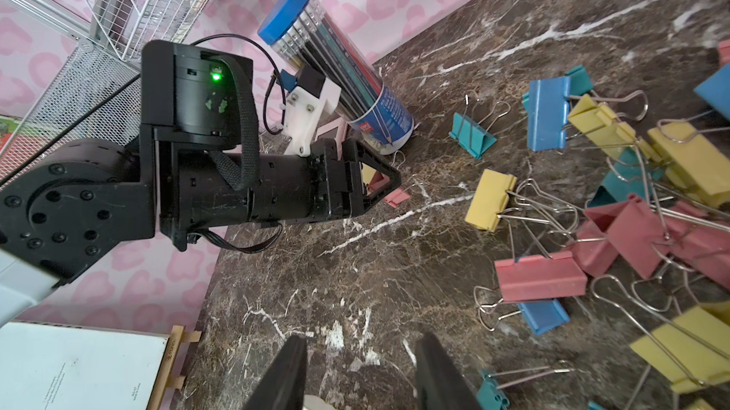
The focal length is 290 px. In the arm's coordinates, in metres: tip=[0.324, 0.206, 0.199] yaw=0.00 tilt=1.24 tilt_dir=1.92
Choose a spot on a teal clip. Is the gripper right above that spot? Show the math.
Teal clip: at (579, 72)
Going straight down, the gripper lands at: (544, 386)
Gap right in the picture: about 0.107 m
Gap up in the picture: about 0.204 m
Picture right, in the arm's axes = (cos(yaw), sin(yaw)) = (cos(0.00), sin(0.00)) = (1.000, 0.000)
Picture up, in the arm's axes = (-sin(yaw), cos(yaw)) = (0.000, 1.000)
Move = gap right * picture right + gap up * picture up = 0.107 * (1.000, 0.000) + 0.204 * (0.000, 1.000) = (0.107, 0.204) m
Target = tip + move = (0.324, 0.206) + (0.107, 0.204) = (0.431, 0.410) m
Distance to move = sqrt(0.107^2 + 0.204^2) = 0.230 m
Lined up (within 0.02 m)? 0.230 >= 0.02, so no
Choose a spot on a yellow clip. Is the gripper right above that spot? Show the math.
Yellow clip: at (490, 200)
Going straight down, the gripper lands at: (544, 386)
Gap right in the picture: about 0.007 m (as if seen from straight overhead; perspective puts the point's pixel left of the landing spot)
Gap up in the picture: about 0.131 m
Picture right, in the arm's axes = (cos(yaw), sin(yaw)) = (cos(0.00), sin(0.00)) = (1.000, 0.000)
Picture up, in the arm's axes = (-sin(yaw), cos(yaw)) = (0.000, 1.000)
Move = gap right * picture right + gap up * picture up = 0.007 * (1.000, 0.000) + 0.131 * (0.000, 1.000) = (0.007, 0.131) m
Target = tip + move = (0.324, 0.206) + (0.007, 0.131) = (0.331, 0.337) m
Distance to move = sqrt(0.007^2 + 0.131^2) = 0.131 m
Lined up (within 0.02 m)? 0.131 >= 0.02, so no
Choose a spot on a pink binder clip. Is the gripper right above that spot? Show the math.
Pink binder clip: at (538, 277)
Going straight down, the gripper lands at: (544, 386)
Gap right in the picture: about 0.027 m (as if seen from straight overhead; perspective puts the point's pixel left of the landing spot)
Gap up in the picture: about 0.056 m
Picture right, in the arm's axes = (cos(yaw), sin(yaw)) = (cos(0.00), sin(0.00)) = (1.000, 0.000)
Picture up, in the arm's axes = (-sin(yaw), cos(yaw)) = (0.000, 1.000)
Move = gap right * picture right + gap up * picture up = 0.027 * (1.000, 0.000) + 0.056 * (0.000, 1.000) = (0.027, 0.056) m
Target = tip + move = (0.324, 0.206) + (0.027, 0.056) = (0.351, 0.262) m
Distance to move = sqrt(0.027^2 + 0.056^2) = 0.062 m
Lined up (within 0.02 m)? 0.062 >= 0.02, so no
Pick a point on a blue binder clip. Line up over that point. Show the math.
Blue binder clip: at (547, 90)
Going straight down, the gripper lands at: (544, 386)
Gap right in the picture: about 0.081 m
Gap up in the picture: about 0.170 m
Picture right, in the arm's axes = (cos(yaw), sin(yaw)) = (cos(0.00), sin(0.00)) = (1.000, 0.000)
Picture up, in the arm's axes = (-sin(yaw), cos(yaw)) = (0.000, 1.000)
Move = gap right * picture right + gap up * picture up = 0.081 * (1.000, 0.000) + 0.170 * (0.000, 1.000) = (0.081, 0.170) m
Target = tip + move = (0.324, 0.206) + (0.081, 0.170) = (0.405, 0.376) m
Distance to move = sqrt(0.081^2 + 0.170^2) = 0.188 m
Lined up before moving (within 0.02 m)? 0.188 >= 0.02, so no
